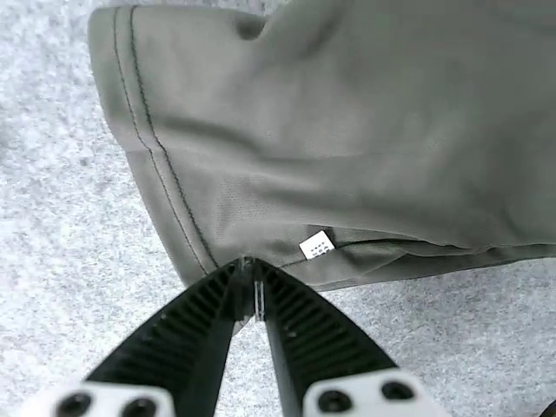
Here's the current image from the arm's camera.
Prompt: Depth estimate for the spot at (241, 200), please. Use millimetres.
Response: It's about 188 millimetres away.

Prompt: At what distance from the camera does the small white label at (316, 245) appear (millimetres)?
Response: Close to 202 millimetres.

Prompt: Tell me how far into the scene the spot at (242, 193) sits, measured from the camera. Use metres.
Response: Its depth is about 0.187 metres.

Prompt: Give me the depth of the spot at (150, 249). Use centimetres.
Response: Approximately 21.9 centimetres.

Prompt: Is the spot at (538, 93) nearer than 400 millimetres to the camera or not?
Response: yep

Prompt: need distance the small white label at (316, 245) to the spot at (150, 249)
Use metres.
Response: I'd say 0.091 metres.

